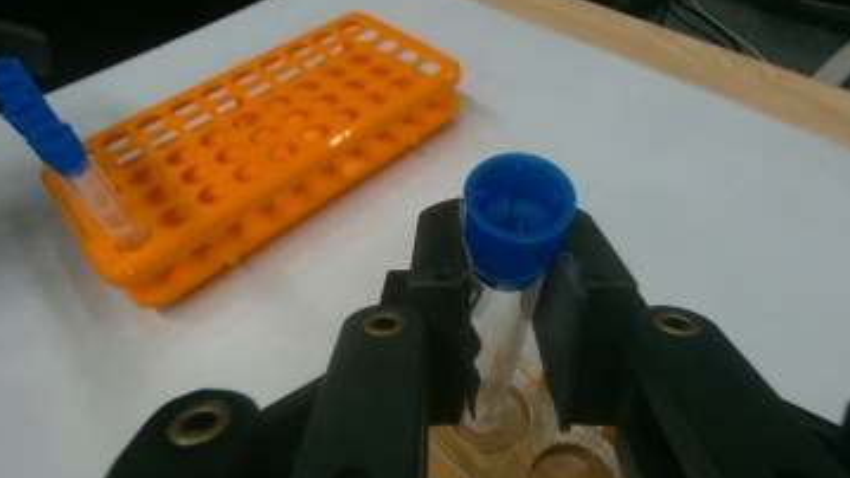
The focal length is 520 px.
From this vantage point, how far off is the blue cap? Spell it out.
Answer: Nine centimetres.
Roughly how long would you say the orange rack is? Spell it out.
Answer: Twenty-four centimetres.
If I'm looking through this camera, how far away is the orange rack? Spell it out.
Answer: Thirty-two centimetres.
